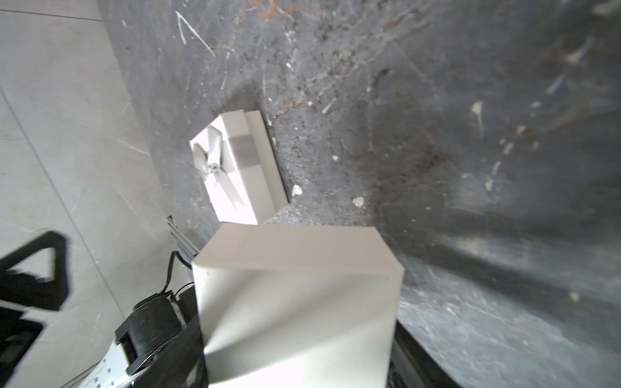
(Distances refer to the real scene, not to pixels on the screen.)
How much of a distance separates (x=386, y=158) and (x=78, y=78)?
642 mm

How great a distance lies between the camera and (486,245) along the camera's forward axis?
0.09m

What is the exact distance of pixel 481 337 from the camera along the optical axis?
0.10 meters

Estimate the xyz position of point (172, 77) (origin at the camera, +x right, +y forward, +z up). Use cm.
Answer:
(-15.2, 26.1, 13.1)

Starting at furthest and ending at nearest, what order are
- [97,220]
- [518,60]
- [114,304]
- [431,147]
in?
[114,304] → [97,220] → [431,147] → [518,60]

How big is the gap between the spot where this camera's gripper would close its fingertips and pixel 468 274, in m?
0.08

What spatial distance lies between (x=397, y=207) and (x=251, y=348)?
0.292 feet

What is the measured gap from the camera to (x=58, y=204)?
0.47m

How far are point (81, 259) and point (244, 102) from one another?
61.4 cm

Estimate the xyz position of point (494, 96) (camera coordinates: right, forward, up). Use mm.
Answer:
(67, 74, 31)

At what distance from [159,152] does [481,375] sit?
506 mm

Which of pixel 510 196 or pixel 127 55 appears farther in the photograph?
pixel 127 55

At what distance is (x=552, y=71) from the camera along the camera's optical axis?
0.210 feet

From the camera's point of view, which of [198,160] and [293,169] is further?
[198,160]

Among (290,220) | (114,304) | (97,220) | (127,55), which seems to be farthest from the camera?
(114,304)

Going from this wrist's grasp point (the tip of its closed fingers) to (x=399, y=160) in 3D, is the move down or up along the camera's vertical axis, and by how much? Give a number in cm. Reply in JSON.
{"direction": "up", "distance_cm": 6.6}

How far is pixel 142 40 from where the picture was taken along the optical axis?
0.29 meters

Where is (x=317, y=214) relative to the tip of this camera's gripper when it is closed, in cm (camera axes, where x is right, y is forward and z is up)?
(1.2, 6.2, 3.7)

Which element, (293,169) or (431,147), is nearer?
(431,147)

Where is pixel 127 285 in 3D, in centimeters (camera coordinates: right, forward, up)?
(-46.4, 58.7, -23.0)

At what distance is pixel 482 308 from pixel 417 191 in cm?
5.8

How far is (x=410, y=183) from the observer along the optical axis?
0.341 feet

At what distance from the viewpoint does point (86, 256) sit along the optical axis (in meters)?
0.52

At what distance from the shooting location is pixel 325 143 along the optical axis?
13.2 cm

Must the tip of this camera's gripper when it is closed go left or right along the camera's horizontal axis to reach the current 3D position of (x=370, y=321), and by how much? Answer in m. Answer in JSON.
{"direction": "right", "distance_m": 0.022}

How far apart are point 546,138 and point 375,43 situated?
6.9cm

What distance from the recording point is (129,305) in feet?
1.97
